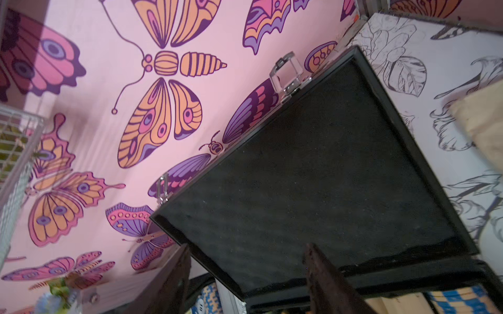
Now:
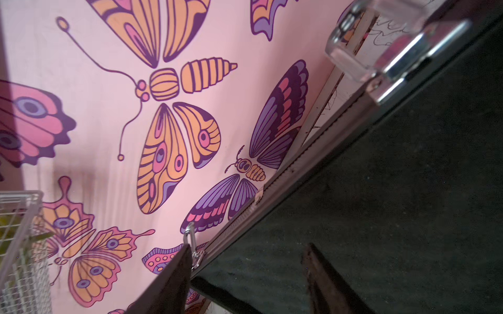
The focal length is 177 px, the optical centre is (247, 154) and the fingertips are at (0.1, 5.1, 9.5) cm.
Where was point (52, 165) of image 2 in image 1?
[54, 101]
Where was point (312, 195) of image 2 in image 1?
[251, 157]
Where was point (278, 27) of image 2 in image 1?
[264, 47]
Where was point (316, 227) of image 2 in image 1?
[252, 179]
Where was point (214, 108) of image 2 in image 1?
[201, 93]
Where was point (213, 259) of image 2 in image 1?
[176, 197]
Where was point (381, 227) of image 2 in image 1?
[287, 183]
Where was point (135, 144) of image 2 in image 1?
[130, 104]
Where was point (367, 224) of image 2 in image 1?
[280, 180]
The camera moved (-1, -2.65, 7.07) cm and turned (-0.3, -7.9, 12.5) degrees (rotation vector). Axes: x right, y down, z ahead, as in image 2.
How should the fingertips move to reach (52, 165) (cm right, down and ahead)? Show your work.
In image 1: (54, 101)
Lens distortion: small
With the camera's turn undone = (54, 101) rotated by (0.3, 7.9, -12.5) degrees = (95, 142)
Disparity in x = 95 - 52 = 43 px
Pixels from centre = 95 - 247 = -152 px
Depth = (focal length * move right - pixels from centre * move ahead) / disparity = (177 * (-1) - (-152) * 7.07) / 43 = (-177 - (-1074.64)) / 43 = 897.64 / 43 = 20.9 cm
Right of the camera = (x - centre x) * depth / focal length = (52 - 247) * 20.9 / 177 = -23.0 cm
Down from the camera = (y - centre y) * depth / focal length = (165 - 154) * 20.9 / 177 = 1.3 cm
From the fingertips = (right, down, depth) - fingertips = (-23.0, 1.3, 20.9) - (0.1, 5.1, 9.5) = (-23.1, -3.8, 11.4) cm
Between the fingers? no
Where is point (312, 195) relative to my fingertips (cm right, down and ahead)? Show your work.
In image 1: (251, 157)
Lens distortion: small
With the camera's turn undone = (251, 157) rotated by (0.3, 7.9, -12.5) degrees = (276, 152)
Disparity in y = 152 - 195 = -43 px
Pixels from centre = 152 - 154 = -2 px
Depth = (focal length * move down - pixels from centre * move ahead) / disparity = (177 * (-2.65) - (-2) * 7.07) / (-43) = (-469.05 - (-14.14)) / (-43) = -454.91 / (-43) = 10.6 cm
Right of the camera ≈ 3.9 cm
Down from the camera ≈ 2.3 cm
From the fingertips = (right, down, depth) - fingertips = (3.9, 2.3, 10.6) - (0.1, 5.1, 9.5) = (3.8, -2.8, 1.1) cm
Between the fingers? no
